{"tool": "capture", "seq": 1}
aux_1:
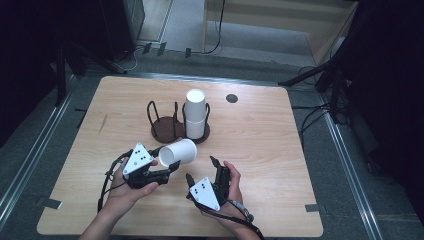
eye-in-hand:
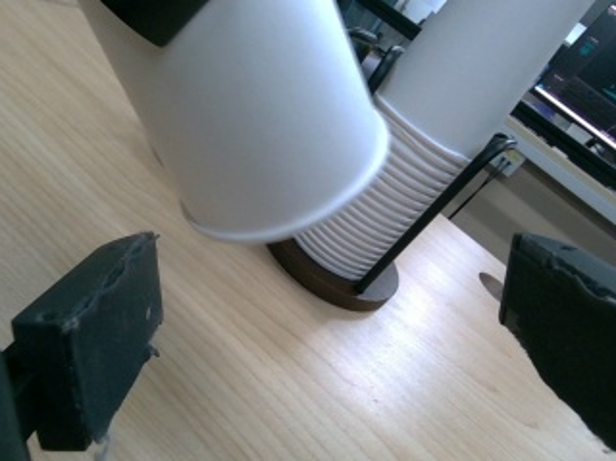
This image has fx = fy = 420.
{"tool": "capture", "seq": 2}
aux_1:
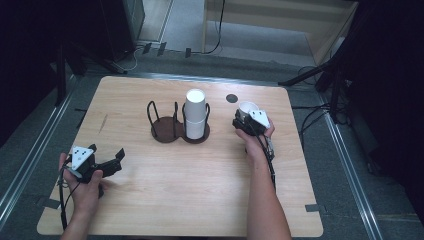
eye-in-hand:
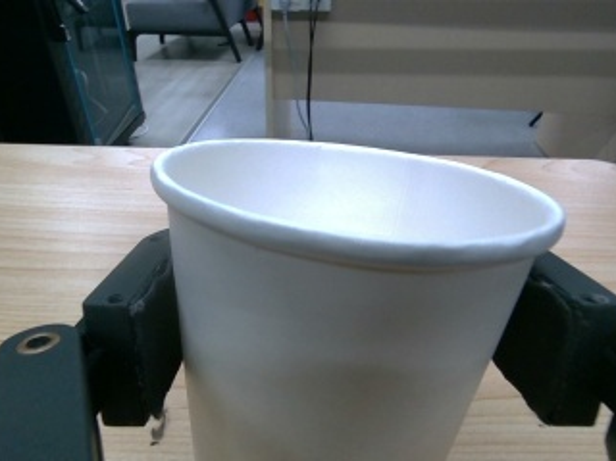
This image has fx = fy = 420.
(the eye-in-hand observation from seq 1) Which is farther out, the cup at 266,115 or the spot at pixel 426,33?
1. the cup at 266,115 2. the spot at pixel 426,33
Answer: 2.
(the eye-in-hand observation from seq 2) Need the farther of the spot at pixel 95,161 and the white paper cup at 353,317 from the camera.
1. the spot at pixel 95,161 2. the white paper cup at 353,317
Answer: 1.
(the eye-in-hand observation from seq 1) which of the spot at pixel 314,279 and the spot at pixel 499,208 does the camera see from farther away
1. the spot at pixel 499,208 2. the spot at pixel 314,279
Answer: 1.
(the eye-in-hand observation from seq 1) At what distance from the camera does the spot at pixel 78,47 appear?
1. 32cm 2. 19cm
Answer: 1.
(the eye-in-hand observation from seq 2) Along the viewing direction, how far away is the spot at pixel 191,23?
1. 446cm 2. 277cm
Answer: 2.
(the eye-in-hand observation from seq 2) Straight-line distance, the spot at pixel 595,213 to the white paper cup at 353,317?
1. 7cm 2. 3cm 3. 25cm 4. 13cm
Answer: 3.
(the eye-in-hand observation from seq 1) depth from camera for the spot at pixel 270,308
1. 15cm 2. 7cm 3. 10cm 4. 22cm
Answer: 4.
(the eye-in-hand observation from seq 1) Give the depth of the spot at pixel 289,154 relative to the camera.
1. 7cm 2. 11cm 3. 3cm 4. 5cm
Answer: 2.
